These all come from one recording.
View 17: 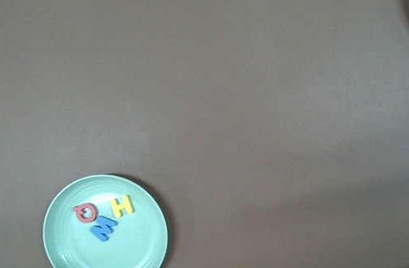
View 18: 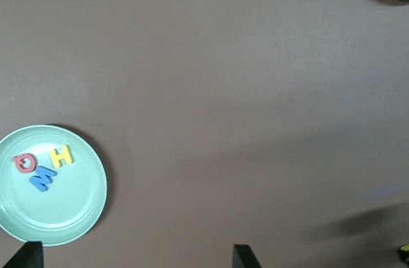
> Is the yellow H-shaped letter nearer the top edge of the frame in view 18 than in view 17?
Yes
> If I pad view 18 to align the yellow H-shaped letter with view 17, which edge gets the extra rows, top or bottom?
Top
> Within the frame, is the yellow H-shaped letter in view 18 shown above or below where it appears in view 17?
Above
